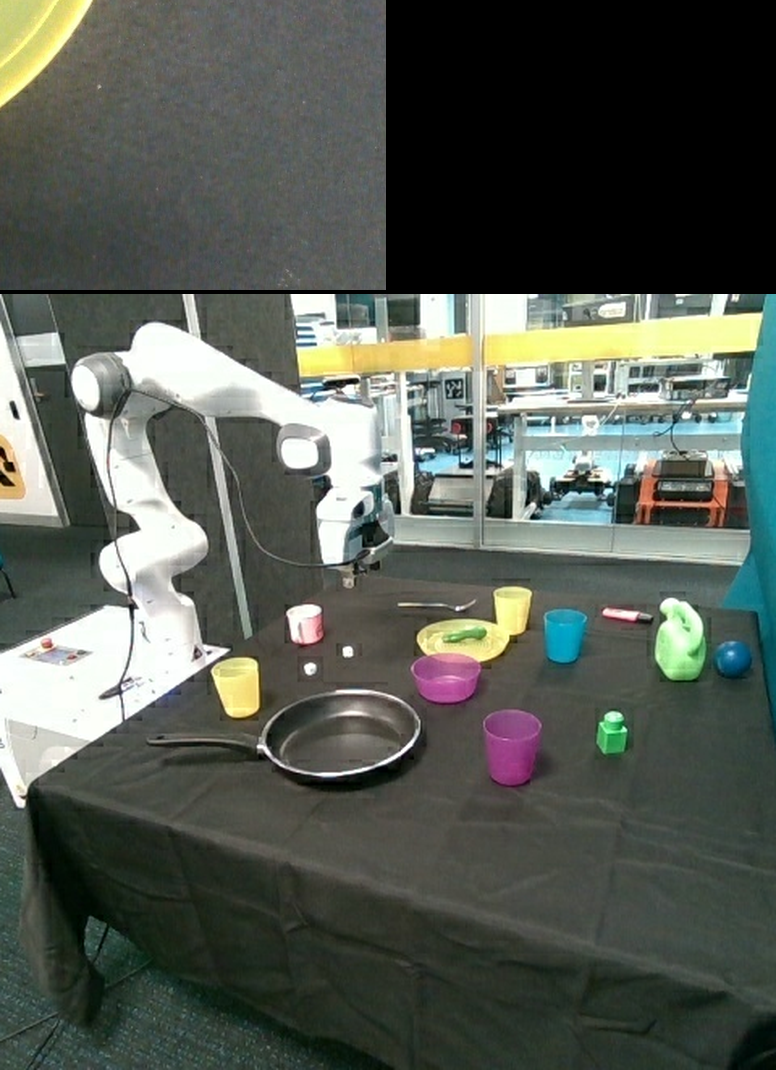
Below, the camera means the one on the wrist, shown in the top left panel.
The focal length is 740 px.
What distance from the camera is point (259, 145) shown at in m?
0.227

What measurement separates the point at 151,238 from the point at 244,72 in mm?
58

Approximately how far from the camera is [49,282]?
9.02 inches

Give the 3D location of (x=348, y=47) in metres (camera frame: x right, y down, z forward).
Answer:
(0.047, -0.030, 0.227)

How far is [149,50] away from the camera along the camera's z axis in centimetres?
23.1

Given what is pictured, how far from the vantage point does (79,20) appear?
0.701ft

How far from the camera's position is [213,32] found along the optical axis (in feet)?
0.755

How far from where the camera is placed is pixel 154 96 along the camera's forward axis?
0.230 meters

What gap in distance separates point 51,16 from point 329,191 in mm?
97

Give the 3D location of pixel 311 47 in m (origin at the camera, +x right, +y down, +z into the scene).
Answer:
(0.036, -0.030, 0.228)

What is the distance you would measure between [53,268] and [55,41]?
0.227 ft

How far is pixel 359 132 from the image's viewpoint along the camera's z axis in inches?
8.88

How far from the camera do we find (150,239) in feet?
0.747

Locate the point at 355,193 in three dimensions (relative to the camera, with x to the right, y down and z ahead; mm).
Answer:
(50, 15, 225)

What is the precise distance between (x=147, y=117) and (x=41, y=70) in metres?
0.036

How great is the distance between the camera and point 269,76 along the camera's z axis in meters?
0.228

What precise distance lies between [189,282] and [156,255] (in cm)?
1.3

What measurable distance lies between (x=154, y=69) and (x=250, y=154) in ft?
0.129
